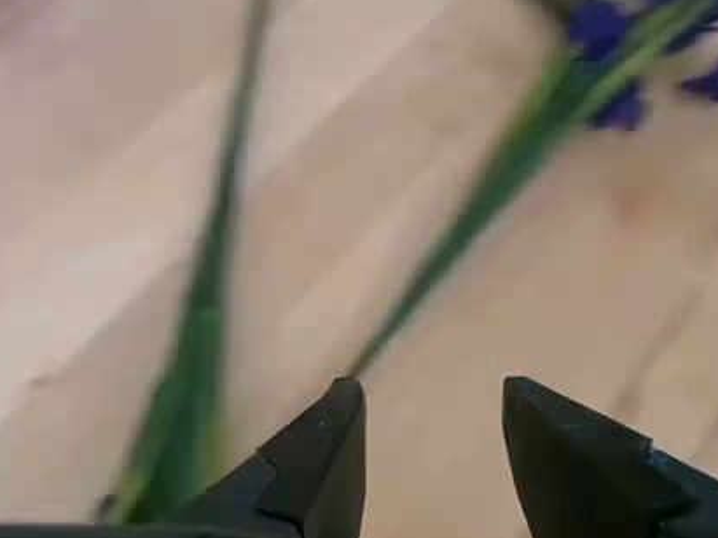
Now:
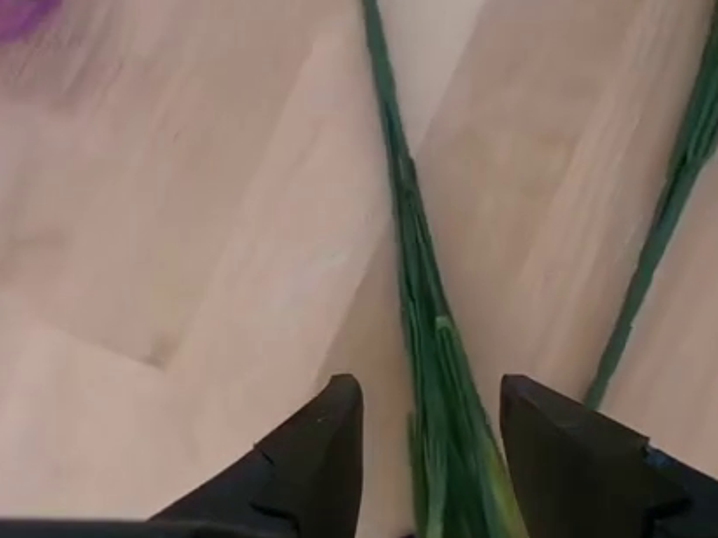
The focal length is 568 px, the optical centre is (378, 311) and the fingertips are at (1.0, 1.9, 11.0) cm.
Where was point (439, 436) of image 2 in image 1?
[167, 414]
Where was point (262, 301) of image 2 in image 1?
[74, 256]
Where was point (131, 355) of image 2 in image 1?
out of view
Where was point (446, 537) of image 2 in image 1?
[144, 497]
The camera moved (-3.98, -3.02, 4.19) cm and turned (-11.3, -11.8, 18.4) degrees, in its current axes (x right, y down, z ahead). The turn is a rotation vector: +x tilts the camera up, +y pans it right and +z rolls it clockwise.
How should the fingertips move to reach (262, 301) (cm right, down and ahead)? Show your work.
Same point in image 1: (74, 256)
Lens distortion: small
Without the rotation = (74, 256) rotated by (11.3, 11.8, -18.4) degrees = (186, 227)
Shift in x = 186 - 262 = -76 px
Pixels from centre = 186 - 378 = -192 px
Depth = (focal length · move right - pixels from centre · move ahead) / shift = (568 · (-3.98) - (-192) · 4.19) / (-76) = (-2260.64 - (-804.48)) / (-76) = -1456.16 / (-76) = 19.2 cm
Right of the camera = (x - centre x) · depth / focal length = (262 - 378) · 19.2 / 568 = -3.9 cm
Down from the camera = (y - centre y) · depth / focal length = (301 - 311) · 19.2 / 568 = -0.3 cm
From the fingertips = (right, down, depth) - fingertips = (-3.9, -0.3, 19.2) - (1.0, 1.9, 11.0) = (-4.9, -2.2, 8.2) cm
If I closed now, would that point be between the fingertips? no
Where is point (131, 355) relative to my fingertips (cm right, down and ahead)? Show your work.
Same point in image 1: out of view, so can't triangulate
Depth by eye ≈ 18.7 cm
Right of the camera = (x - centre x) · depth / focal length = (131 - 378) · 18.7 / 568 = -8.1 cm
Down from the camera = (y - centre y) · depth / focal length = (355 - 311) · 18.7 / 568 = 1.4 cm
From the fingertips = (right, down, depth) - fingertips = (-8.1, 1.4, 18.7) - (1.0, 1.9, 11.0) = (-9.1, -0.5, 7.7) cm
If I closed now, would that point be between the fingertips? no
